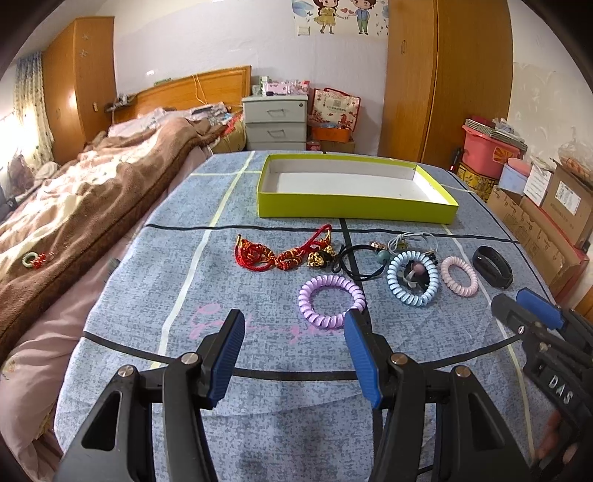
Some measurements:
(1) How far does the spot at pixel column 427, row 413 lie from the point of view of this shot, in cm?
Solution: ~10.8cm.
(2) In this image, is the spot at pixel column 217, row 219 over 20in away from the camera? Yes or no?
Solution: No.
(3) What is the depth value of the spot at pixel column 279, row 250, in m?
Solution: ~0.231m.
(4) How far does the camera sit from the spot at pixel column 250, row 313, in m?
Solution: ~0.175m.
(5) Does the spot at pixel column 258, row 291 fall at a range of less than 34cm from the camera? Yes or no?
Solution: Yes.
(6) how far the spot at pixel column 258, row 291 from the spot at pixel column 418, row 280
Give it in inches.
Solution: ~5.8in.
